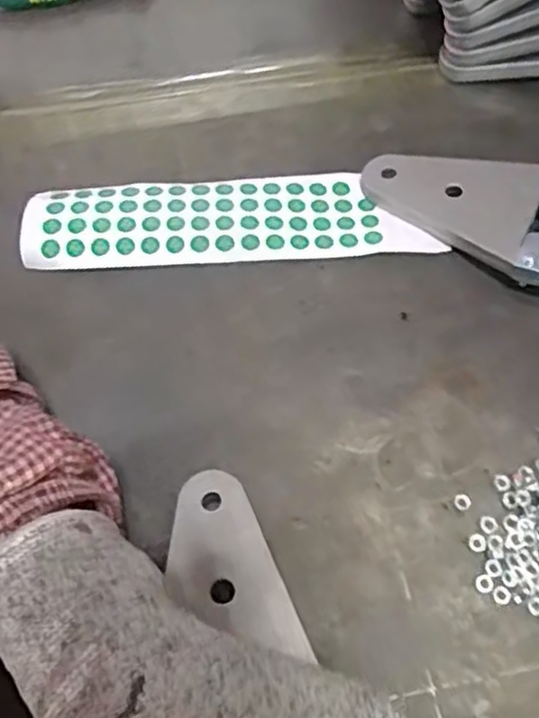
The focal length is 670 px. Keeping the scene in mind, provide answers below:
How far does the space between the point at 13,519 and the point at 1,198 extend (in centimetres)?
22.0

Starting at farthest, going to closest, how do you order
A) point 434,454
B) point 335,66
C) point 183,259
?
point 335,66 > point 183,259 > point 434,454

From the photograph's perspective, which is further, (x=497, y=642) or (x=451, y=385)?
(x=451, y=385)

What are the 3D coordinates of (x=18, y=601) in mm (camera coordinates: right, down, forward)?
(-72, 69, 199)

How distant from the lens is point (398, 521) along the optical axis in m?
0.296

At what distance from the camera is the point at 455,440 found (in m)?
0.309

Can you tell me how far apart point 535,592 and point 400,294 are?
14.5 centimetres

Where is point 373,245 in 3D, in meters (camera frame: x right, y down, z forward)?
(0.055, -0.060, 0.349)

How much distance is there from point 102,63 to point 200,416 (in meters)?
0.274

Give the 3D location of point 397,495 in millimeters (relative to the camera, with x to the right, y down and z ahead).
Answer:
(56, 59, 300)

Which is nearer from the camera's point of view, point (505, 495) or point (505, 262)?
point (505, 495)

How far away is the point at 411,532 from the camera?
0.964ft

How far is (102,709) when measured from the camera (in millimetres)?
179

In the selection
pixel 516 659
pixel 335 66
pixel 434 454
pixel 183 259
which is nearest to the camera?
pixel 516 659

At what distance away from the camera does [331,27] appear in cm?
43.3

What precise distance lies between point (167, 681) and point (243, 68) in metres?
0.359

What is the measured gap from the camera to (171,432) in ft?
1.031

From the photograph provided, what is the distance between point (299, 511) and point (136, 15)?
1.177 ft

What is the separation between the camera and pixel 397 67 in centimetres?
41.9

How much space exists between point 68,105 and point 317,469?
0.272 m

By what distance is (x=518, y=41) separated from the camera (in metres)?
0.376

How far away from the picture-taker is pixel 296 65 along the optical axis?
41.9 centimetres

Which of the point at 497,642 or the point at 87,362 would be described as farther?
the point at 87,362
